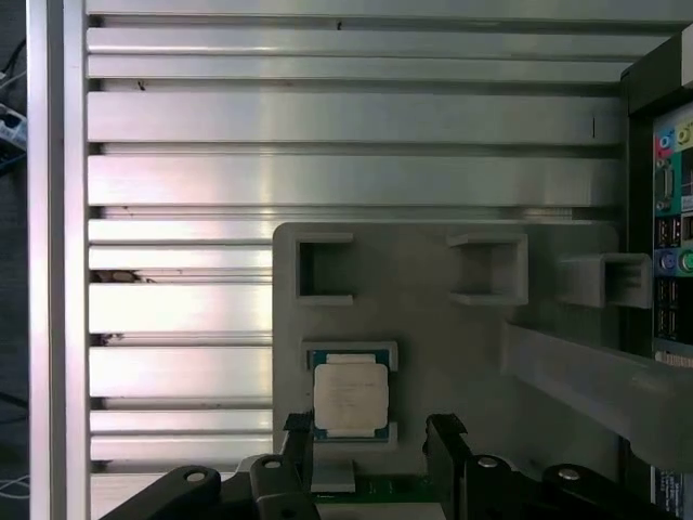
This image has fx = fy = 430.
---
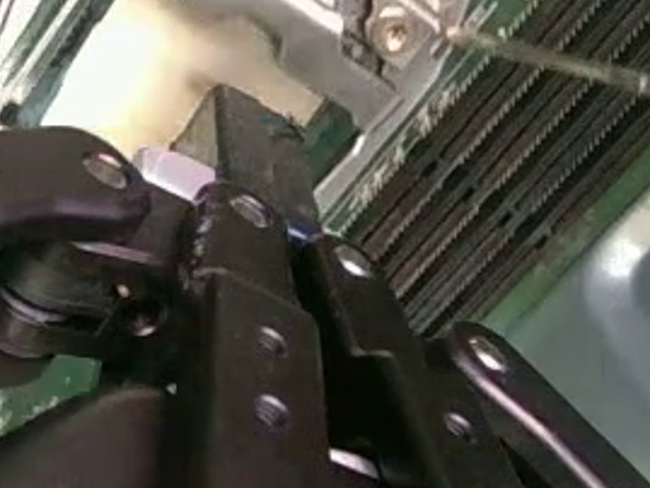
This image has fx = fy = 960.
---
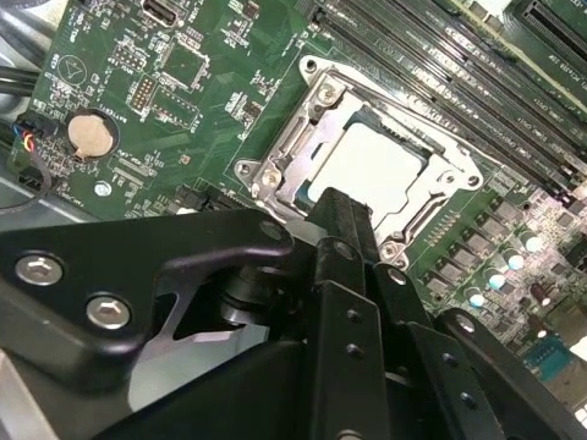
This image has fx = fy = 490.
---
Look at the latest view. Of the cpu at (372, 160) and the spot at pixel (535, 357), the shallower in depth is the cpu at (372, 160).
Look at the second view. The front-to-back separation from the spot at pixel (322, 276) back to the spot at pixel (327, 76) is 4.8 cm.
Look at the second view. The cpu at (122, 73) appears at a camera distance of 17.1 cm.
